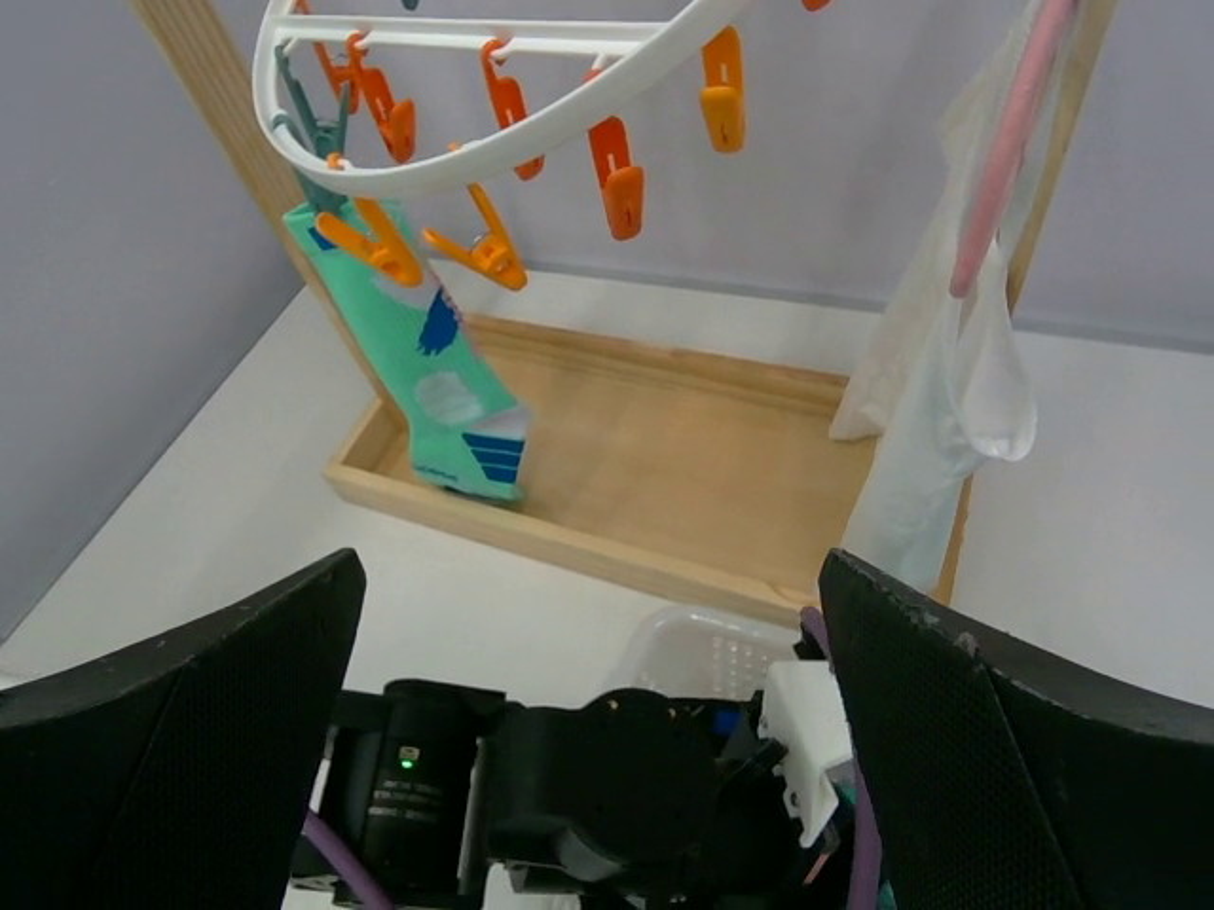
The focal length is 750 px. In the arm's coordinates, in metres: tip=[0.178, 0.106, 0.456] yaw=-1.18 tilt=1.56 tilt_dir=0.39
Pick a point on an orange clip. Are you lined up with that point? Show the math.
Orange clip: pixel (507, 103)
Going straight down, the gripper lands at: (718, 906)
Offset right in the image ~ -0.046 m
Offset up in the image ~ 0.263 m
Image right, in the arm's axes = (cos(yaw), sin(yaw)) = (cos(-1.18), sin(-1.18)) = (0.381, -0.925)
Image up, in the arm's axes = (-sin(yaw), cos(yaw)) = (0.925, 0.381)
Move = offset right * image right + offset up * image up = -0.046 * (0.381, -0.925) + 0.263 * (0.925, 0.381) = (0.226, 0.143) m
Goal = tip + move = (0.178, 0.106) + (0.226, 0.143) = (0.404, 0.249) m
Distance to move = sqrt(0.226**2 + 0.143**2) = 0.267 m
Lined up (within 0.02 m)? 0.267 >= 0.02, so no
